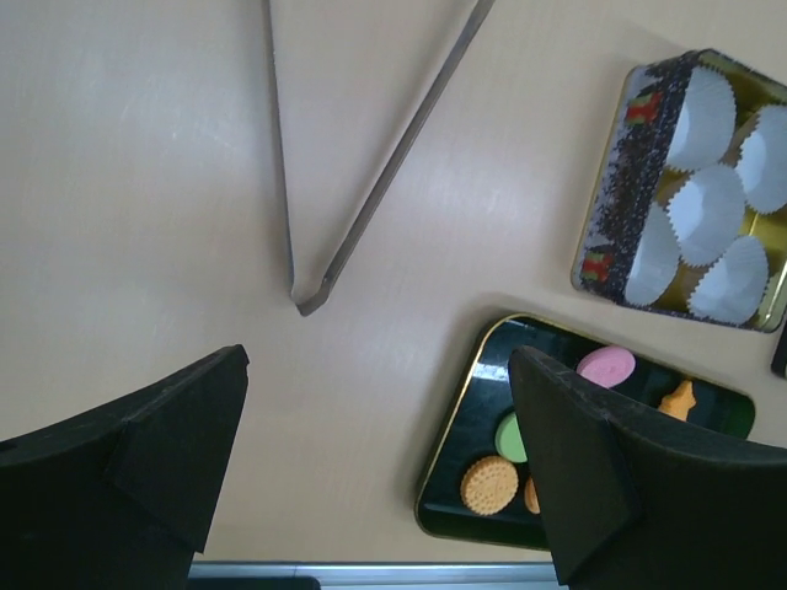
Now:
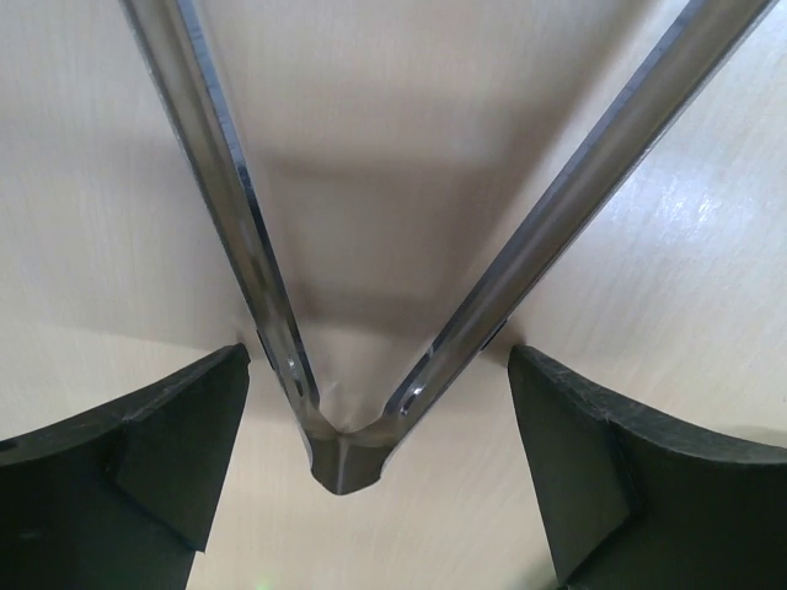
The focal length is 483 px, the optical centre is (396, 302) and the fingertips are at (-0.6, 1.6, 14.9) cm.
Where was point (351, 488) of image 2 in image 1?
[310, 312]
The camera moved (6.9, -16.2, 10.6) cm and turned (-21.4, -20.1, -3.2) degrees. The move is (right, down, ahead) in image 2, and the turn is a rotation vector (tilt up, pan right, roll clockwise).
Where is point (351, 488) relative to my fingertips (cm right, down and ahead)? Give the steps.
In image 1: (310, 312)
Lens distortion: small
Without the rotation = (310, 312) rotated by (21.4, 20.1, 3.2) degrees = (488, 122)
Disparity in y = 122 - 488 = -366 px
Pixels from centre = 122 - 302 = -180 px
Depth = (focal length * move down - pixels from centre * move ahead) / disparity = (483 * (-16.2) - (-180) * 10.6) / (-366) = (-7824.6 - (-1908)) / (-366) = -5916.6 / (-366) = 16.2 cm
Right of the camera = (x - centre x) * depth / focal length = (351 - 396) * 16.2 / 483 = -1.5 cm
Down from the camera = (y - centre y) * depth / focal length = (488 - 302) * 16.2 / 483 = 6.2 cm
Offset = (right, down, depth) - fingertips = (-1.5, 6.2, 16.2) - (-0.6, 1.6, 14.9) = (-0.9, 4.6, 1.3) cm
If I closed now, would that point be between the fingertips? no
